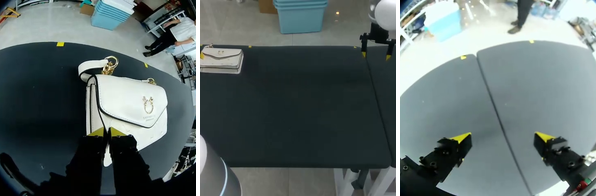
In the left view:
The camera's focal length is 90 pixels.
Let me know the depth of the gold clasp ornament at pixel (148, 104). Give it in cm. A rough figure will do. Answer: 13
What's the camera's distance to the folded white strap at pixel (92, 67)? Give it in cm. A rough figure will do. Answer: 15
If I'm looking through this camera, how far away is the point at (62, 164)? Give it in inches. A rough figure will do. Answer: 5
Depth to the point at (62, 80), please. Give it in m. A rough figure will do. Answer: 0.15
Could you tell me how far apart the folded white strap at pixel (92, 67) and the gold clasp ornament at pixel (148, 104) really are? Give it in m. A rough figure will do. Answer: 0.12
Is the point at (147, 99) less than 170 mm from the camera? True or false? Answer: true
